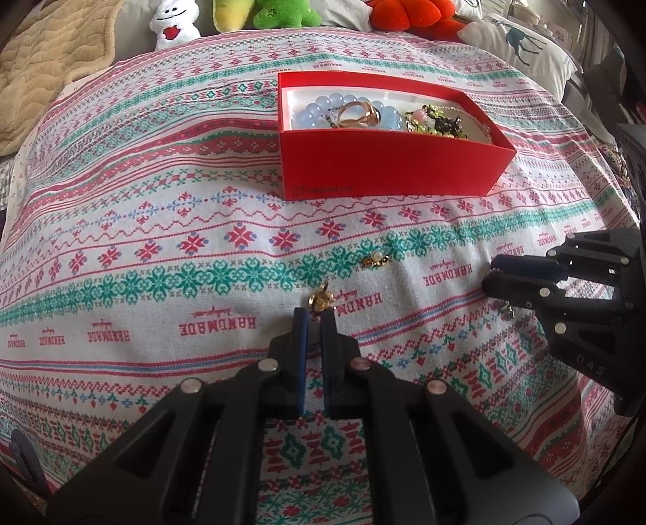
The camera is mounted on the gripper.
Q1. I want to know how far the gold earring near [321, 301] is from the camera. (in metres)
A1. 0.129

Q2. Compute the depth of the point at [154, 200] in camera coordinates. (in metres)
A2. 0.139

Q3. Let me know the depth of the small pearl earring near [375, 259]. (in metres)
A3. 0.140

Q4. What's the depth of the red box near [387, 170] in this frame? (in metres)
A4. 0.147

Q5. Looking at this photo, is the point at [140, 293] or the point at [279, 55] farther from where the picture was taken?
A5. point at [279, 55]

